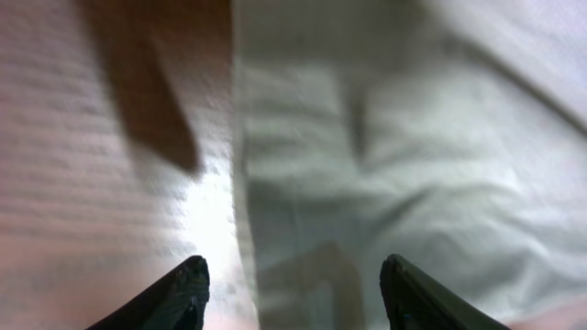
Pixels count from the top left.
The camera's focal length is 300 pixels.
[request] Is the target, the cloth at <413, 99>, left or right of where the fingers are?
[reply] right
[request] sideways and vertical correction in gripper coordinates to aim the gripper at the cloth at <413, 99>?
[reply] 4.8cm to the right, then 4.3cm up
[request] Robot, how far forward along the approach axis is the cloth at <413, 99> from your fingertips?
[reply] around 5.0cm
